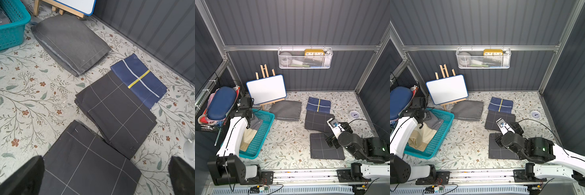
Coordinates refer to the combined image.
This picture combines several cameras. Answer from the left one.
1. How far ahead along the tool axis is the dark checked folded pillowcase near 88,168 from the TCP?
Looks like 0.150 meters.
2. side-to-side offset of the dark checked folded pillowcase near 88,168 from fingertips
Around 0.051 meters to the left.
